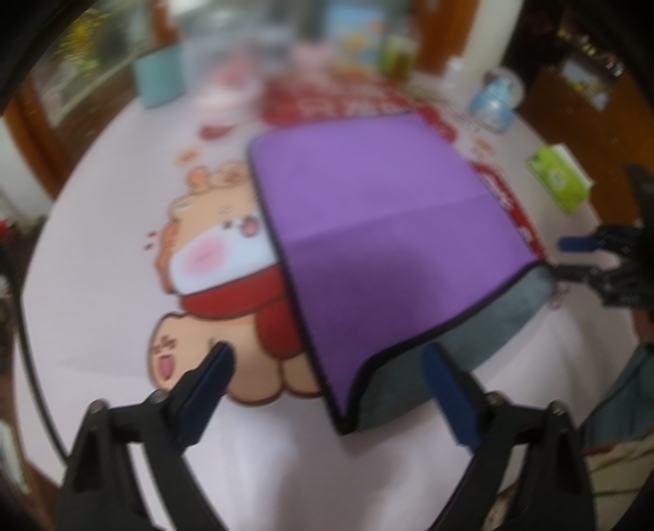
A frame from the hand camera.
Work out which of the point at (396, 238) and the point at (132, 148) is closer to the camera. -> the point at (396, 238)
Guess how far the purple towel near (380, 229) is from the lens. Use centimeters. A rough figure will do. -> 22 cm
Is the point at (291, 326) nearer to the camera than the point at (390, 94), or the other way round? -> the point at (291, 326)
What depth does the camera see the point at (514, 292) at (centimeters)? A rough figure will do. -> 19 cm
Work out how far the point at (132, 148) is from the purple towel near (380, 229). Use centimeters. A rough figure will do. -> 39 cm
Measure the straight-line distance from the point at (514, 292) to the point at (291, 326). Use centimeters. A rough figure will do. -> 21 cm
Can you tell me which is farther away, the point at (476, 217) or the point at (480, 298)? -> the point at (476, 217)
